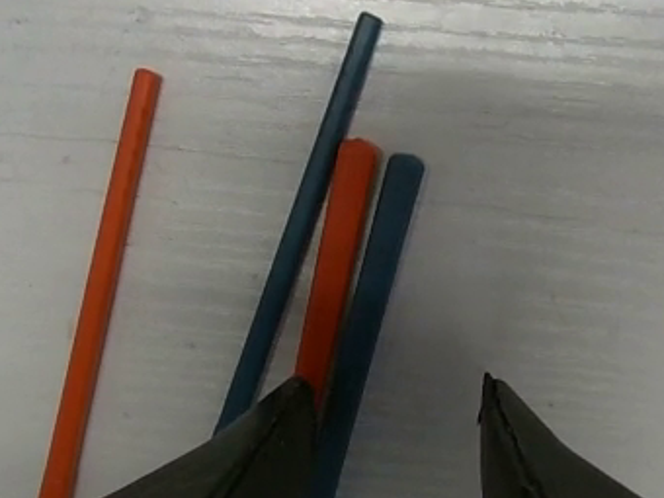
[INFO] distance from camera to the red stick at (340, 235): 14.7 centimeters
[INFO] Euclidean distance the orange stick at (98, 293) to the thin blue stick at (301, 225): 4.2 centimeters
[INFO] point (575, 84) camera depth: 13.9 centimeters
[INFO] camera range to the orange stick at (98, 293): 15.6 centimeters
